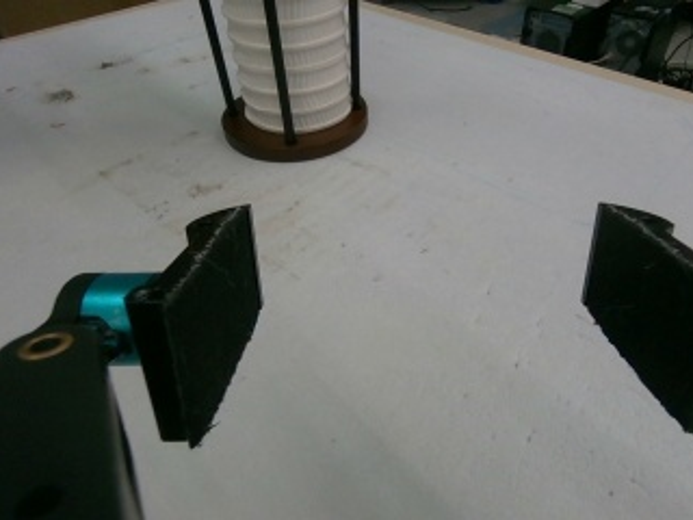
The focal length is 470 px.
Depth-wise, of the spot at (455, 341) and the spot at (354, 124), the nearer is the spot at (455, 341).
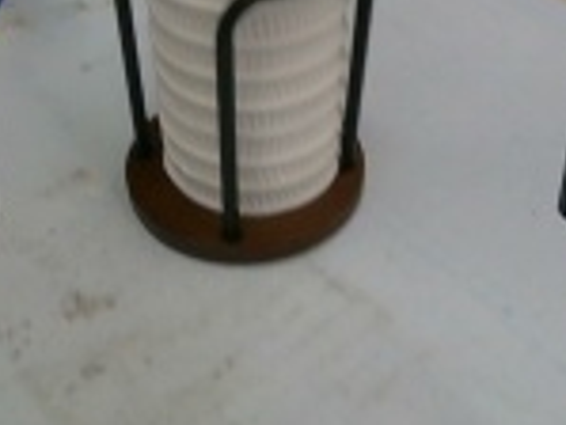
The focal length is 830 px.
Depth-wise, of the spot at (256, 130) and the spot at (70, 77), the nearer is the spot at (256, 130).
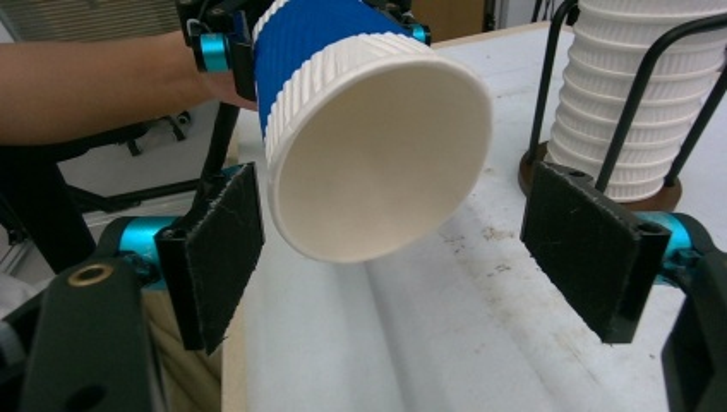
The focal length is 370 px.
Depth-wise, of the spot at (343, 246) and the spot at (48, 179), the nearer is the spot at (343, 246).
